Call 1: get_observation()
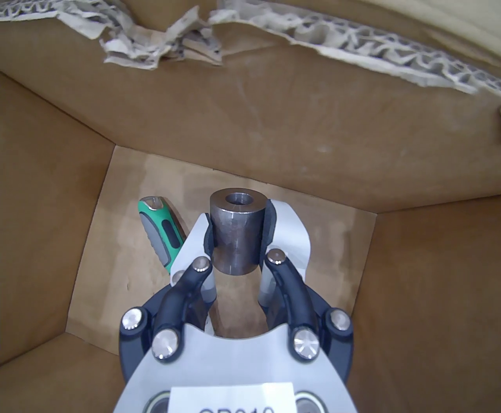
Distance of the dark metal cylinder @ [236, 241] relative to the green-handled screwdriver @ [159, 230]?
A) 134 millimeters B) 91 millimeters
B

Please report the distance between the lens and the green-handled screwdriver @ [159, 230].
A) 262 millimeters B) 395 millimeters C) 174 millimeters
C

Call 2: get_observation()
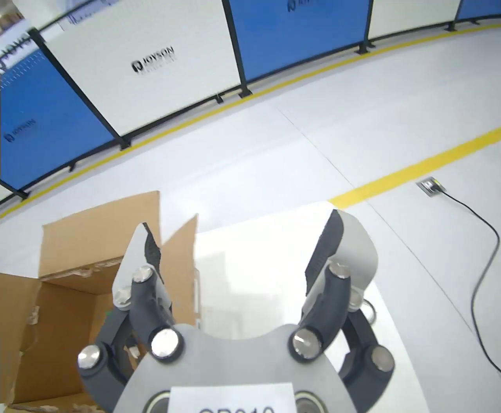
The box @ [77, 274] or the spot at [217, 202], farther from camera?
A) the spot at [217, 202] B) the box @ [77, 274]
A

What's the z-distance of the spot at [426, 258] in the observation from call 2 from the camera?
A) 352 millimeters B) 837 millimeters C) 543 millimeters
B

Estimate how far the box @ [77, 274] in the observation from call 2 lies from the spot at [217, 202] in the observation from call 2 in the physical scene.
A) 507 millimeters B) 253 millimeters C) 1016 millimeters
C

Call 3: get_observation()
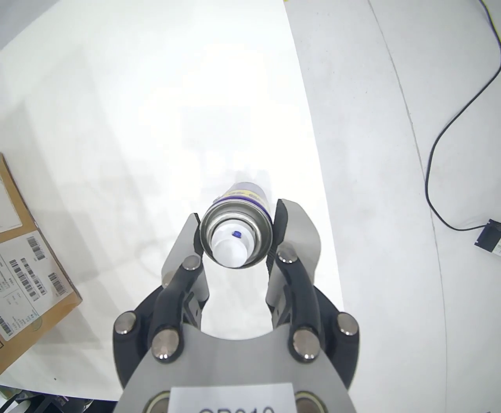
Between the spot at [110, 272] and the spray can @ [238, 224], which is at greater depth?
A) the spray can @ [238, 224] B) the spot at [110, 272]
B

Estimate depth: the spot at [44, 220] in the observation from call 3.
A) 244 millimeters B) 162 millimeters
A

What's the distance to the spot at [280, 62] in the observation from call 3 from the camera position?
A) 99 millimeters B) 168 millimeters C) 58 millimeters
B

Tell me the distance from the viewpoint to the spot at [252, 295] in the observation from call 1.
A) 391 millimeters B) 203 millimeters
B

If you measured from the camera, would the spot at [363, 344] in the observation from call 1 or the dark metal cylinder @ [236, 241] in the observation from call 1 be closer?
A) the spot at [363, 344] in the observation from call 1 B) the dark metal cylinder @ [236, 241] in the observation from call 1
B

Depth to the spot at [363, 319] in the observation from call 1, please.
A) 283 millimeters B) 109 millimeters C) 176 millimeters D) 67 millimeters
C

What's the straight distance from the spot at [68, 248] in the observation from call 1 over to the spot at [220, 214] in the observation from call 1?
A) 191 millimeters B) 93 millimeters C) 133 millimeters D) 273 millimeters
A

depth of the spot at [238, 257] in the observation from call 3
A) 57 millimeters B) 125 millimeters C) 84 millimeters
C

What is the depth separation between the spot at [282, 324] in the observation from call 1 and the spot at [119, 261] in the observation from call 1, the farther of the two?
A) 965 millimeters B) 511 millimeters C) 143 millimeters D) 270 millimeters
C

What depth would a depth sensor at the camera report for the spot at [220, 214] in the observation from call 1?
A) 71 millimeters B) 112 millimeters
B

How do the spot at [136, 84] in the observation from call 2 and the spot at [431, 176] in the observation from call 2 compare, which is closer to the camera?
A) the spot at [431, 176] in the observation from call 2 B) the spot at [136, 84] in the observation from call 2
A

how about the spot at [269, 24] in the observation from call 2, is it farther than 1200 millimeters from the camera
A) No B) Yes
B

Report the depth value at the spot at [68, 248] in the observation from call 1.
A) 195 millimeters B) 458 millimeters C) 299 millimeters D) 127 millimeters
A

